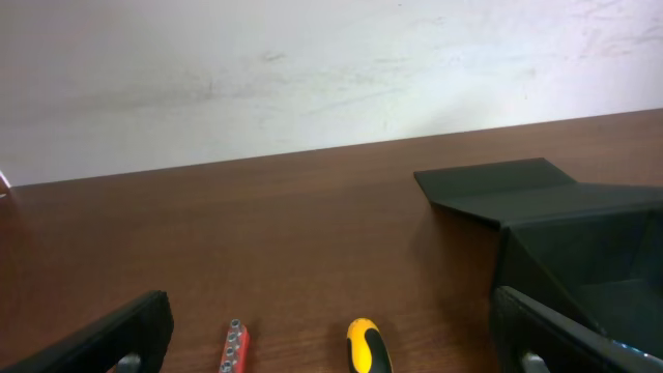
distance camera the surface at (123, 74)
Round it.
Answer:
55 cm
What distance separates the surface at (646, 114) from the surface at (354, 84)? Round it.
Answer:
57 cm
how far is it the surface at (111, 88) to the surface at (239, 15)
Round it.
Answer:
25 cm
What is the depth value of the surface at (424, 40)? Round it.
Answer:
56 cm
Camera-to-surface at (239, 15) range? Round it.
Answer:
52 cm
